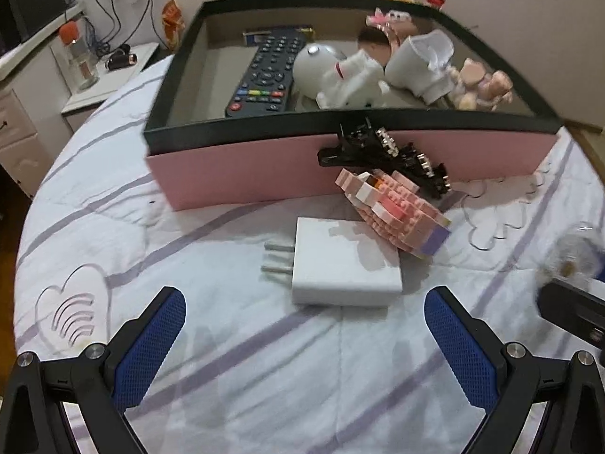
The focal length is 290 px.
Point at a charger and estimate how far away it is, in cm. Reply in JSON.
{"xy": [344, 264], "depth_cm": 12.6}
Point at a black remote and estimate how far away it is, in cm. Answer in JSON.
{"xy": [263, 92], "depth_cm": 20.2}
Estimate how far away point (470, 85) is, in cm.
15.5
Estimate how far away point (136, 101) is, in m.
0.225
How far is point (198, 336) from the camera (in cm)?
11.9
